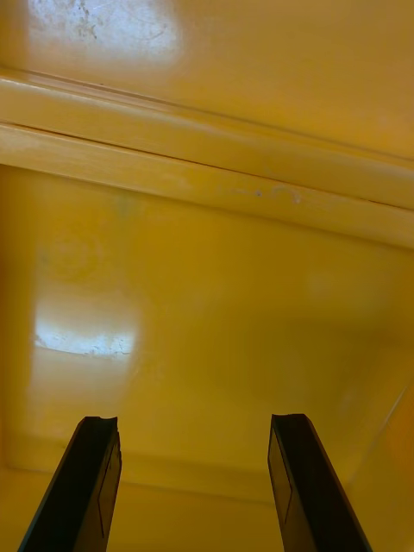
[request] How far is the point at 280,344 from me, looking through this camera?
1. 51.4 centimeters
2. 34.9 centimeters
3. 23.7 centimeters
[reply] 3.
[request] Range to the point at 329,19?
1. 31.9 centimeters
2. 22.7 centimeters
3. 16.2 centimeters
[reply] 3.
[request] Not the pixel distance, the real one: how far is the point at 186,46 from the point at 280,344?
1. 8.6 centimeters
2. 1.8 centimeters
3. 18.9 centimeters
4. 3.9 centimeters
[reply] 3.
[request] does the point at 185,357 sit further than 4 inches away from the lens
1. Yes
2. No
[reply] 1.
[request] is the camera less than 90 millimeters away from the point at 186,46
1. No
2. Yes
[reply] 1.
